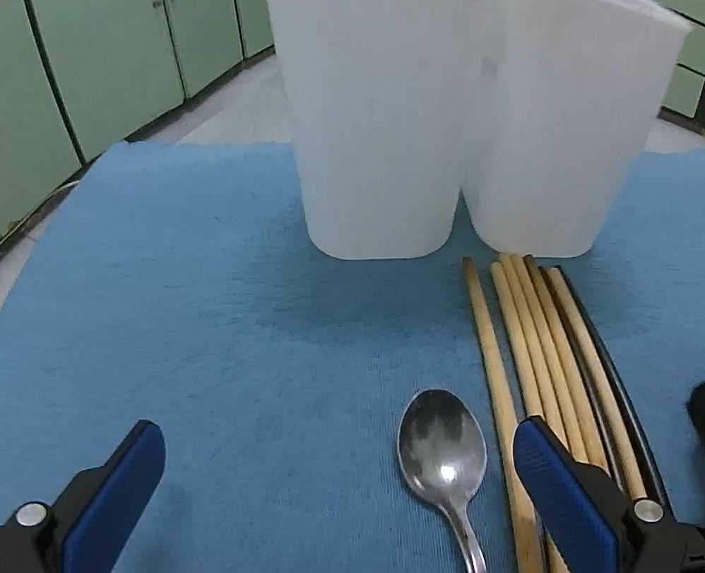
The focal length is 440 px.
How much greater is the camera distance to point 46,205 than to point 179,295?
899mm farther.

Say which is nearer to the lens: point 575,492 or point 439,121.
Point 575,492.

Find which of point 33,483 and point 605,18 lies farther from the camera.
I'd go with point 33,483.

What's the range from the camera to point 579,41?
Maybe 105mm.

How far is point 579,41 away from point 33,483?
Approximately 244mm.

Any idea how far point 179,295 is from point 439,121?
That's roughly 127mm.

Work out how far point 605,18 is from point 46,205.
Roughly 1422mm in a straight line.

